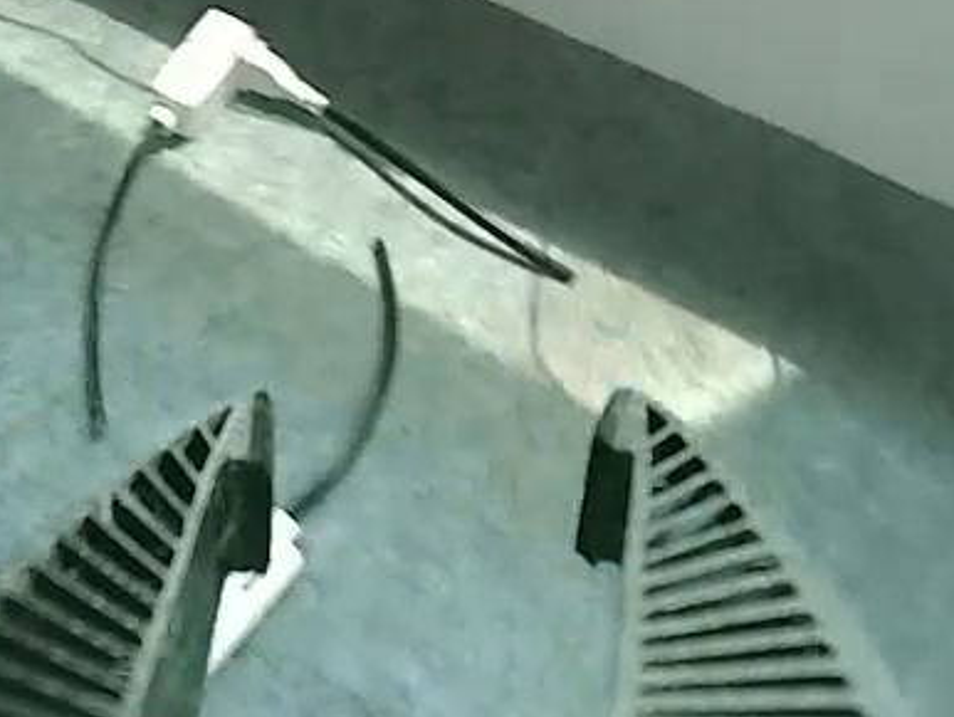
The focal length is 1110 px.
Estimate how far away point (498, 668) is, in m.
0.36
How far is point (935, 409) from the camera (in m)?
0.42
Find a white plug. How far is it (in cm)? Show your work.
Location: (218, 60)
Edge pixels: (192, 137), (273, 50)
Span in the image = sqrt((273 - 192)**2 + (137 - 50)**2) = 119 px
True span ~ 4.9 cm
Distance = focal length * true span / span in the image = 1110 * 4.9 / 119 = 45.7 cm
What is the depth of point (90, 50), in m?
0.48
